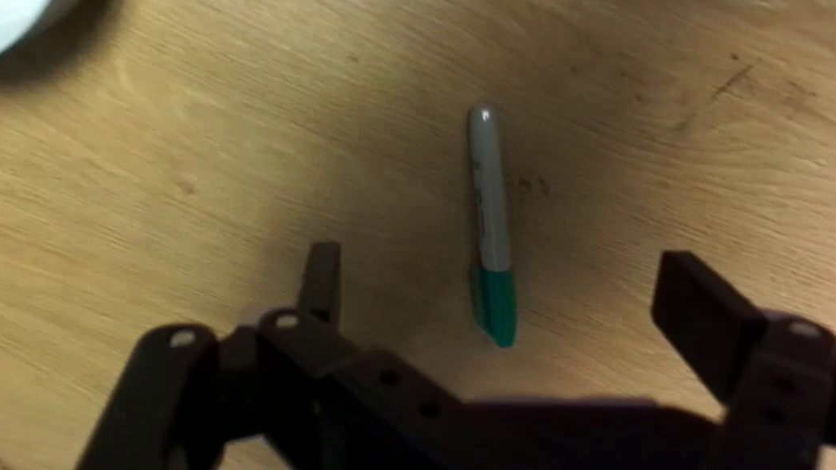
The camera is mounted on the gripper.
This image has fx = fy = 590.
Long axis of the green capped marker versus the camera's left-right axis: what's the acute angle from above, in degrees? About 86 deg.
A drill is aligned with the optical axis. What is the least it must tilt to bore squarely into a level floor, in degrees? About 26 deg.
